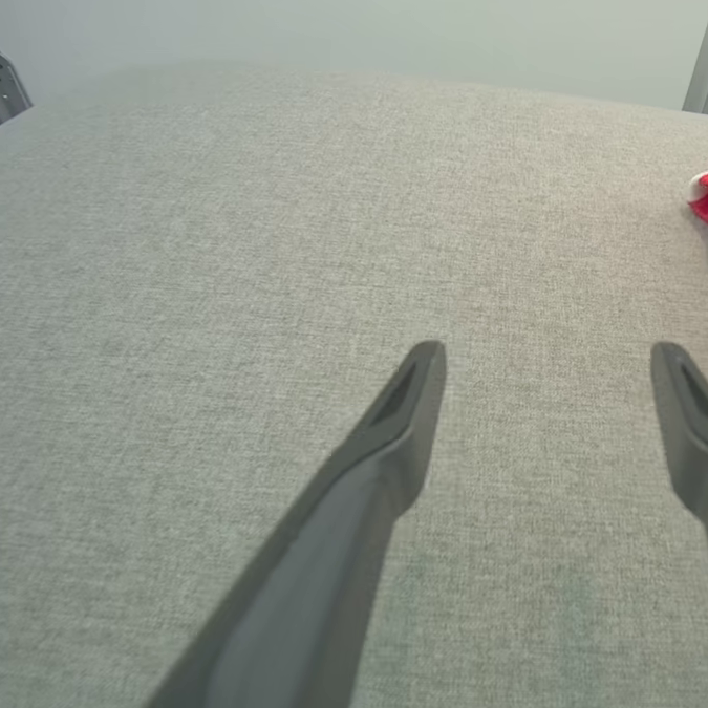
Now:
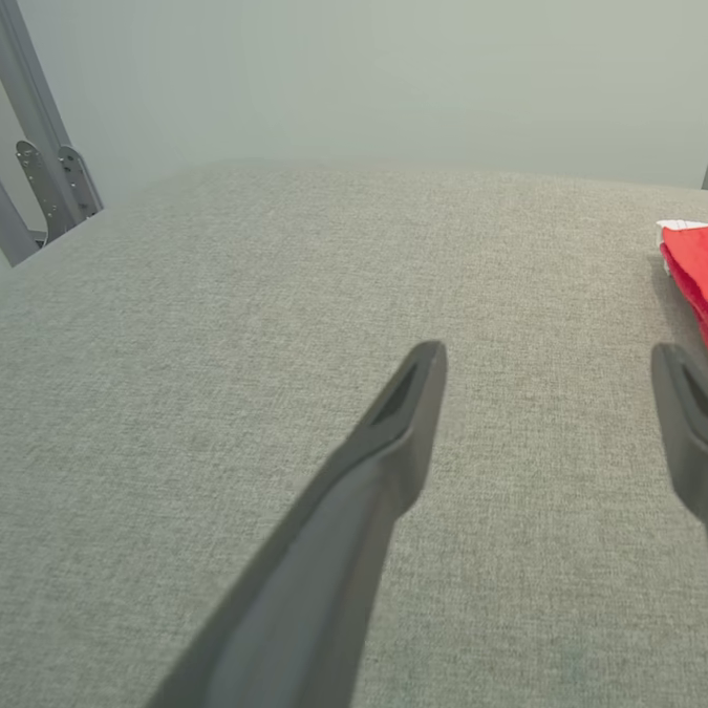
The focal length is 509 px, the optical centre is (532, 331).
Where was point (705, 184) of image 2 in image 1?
[686, 104]
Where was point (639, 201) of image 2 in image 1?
[612, 108]
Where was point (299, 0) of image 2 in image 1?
out of view
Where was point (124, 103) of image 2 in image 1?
[52, 0]
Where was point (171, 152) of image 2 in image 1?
[108, 57]
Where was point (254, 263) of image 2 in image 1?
[181, 160]
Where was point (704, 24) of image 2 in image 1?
out of view
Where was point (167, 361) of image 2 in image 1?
[79, 261]
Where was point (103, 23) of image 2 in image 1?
out of view
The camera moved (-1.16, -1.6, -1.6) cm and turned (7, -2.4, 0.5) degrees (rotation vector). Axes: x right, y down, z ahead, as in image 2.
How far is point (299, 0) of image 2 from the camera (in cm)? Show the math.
Same point in image 1: out of view, so can't triangulate
Depth ≈ 63.2 cm
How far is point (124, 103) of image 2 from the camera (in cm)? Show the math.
Same point in image 1: (52, 0)
Lens distortion: too large to triangulate
Depth ≈ 71.3 cm
